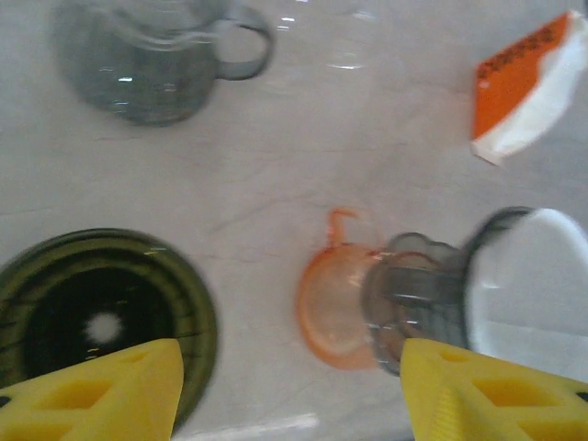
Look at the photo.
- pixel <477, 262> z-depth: 15.9 cm
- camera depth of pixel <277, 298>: 28.9 cm
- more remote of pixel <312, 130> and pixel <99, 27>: pixel <312, 130>
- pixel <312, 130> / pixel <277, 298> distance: 15.4 cm
